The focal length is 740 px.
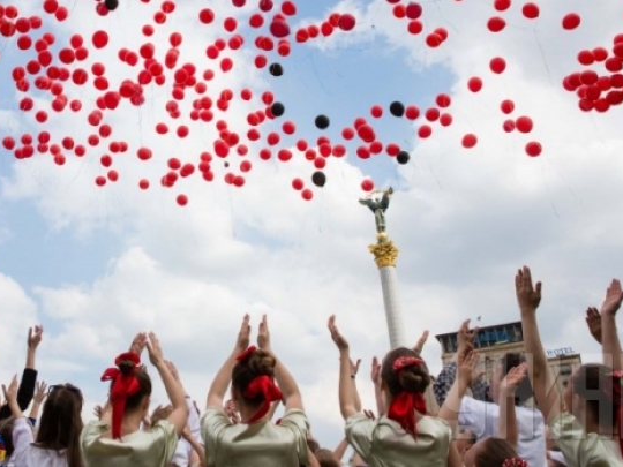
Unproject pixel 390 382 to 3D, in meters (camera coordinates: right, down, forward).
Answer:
(0.45, 0.86, 4.30)

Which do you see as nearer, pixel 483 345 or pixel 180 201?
pixel 180 201

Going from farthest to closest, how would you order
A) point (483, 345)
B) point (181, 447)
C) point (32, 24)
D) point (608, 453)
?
point (483, 345), point (32, 24), point (181, 447), point (608, 453)

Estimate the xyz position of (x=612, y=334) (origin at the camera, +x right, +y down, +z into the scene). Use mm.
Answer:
(1855, 628, 4699)

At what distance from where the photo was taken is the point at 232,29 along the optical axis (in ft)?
33.3

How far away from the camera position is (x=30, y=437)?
495 cm

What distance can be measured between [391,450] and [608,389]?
4.11ft

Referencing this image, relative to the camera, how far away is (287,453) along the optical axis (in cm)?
421

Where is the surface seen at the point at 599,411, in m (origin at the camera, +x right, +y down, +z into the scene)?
(1.60, 0.99, 4.22)

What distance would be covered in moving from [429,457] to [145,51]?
746cm

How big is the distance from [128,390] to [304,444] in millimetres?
1063

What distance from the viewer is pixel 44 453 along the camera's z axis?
459cm

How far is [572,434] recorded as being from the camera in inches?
167

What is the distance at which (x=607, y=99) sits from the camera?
909 cm

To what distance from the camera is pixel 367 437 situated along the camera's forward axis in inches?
170

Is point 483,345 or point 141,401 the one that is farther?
point 483,345

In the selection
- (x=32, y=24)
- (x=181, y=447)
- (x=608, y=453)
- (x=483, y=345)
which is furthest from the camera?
(x=483, y=345)

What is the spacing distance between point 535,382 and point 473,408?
1.35m

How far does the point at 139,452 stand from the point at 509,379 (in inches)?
98.9

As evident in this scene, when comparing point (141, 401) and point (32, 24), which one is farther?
point (32, 24)

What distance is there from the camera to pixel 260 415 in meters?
4.21

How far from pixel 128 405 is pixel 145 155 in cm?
686

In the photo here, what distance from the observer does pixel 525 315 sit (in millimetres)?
4783
